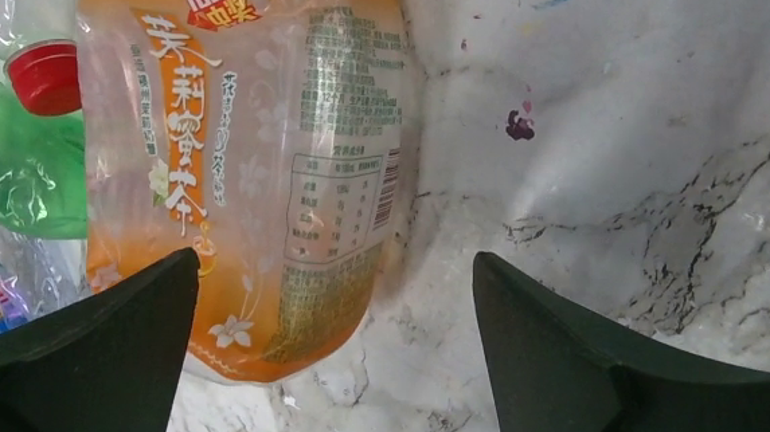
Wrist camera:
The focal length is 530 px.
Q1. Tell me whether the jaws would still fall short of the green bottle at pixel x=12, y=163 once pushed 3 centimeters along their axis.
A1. yes

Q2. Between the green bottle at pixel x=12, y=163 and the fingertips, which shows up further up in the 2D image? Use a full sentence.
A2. The green bottle at pixel x=12, y=163 is further up in the 2D image.

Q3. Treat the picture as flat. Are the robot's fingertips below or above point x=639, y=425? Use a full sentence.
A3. In the picture, the robot's fingertips are above point x=639, y=425.

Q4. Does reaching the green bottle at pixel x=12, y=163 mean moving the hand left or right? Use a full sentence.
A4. To grasp the green bottle at pixel x=12, y=163, the jaws have to slide left.

